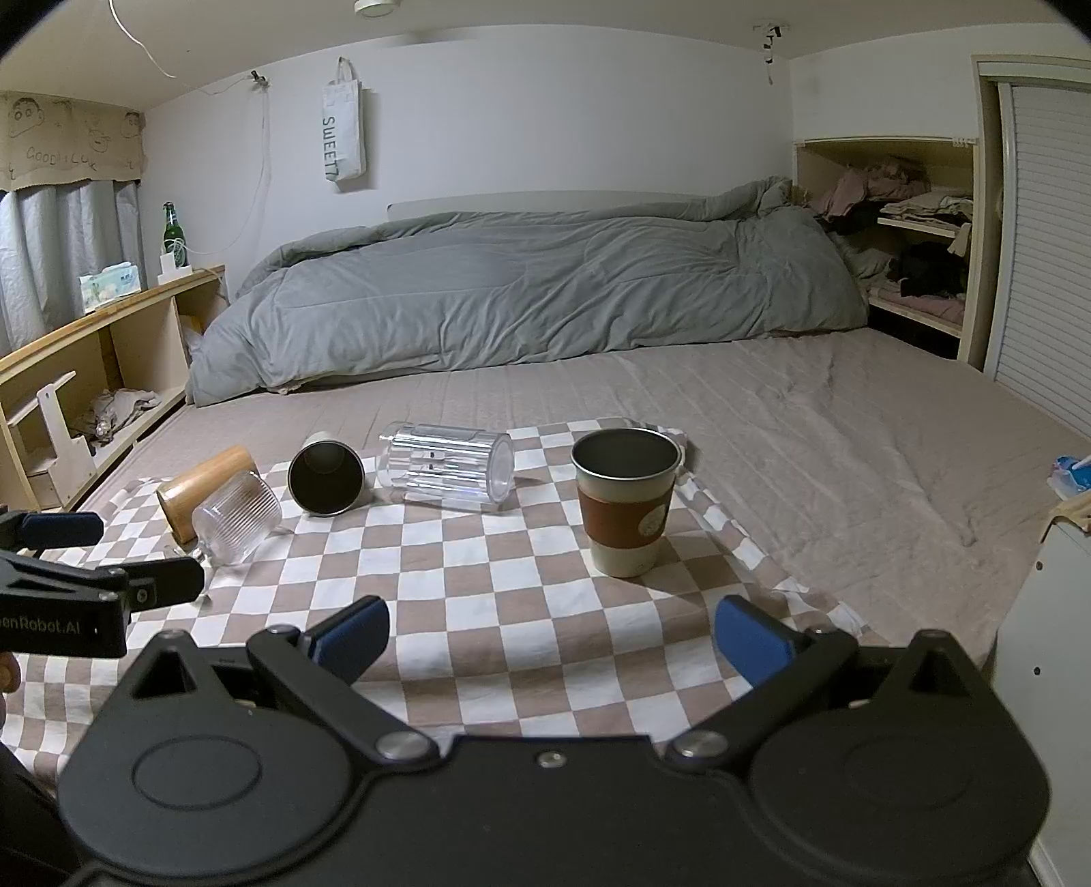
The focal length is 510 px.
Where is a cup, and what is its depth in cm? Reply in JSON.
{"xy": [626, 469], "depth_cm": 37.7}
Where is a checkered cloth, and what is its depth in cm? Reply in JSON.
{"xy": [509, 632], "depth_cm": 36.8}
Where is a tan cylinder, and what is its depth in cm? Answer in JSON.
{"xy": [179, 494], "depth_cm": 44.4}
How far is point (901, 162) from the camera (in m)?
1.179
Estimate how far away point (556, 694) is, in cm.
35.1
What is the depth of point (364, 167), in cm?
120.1
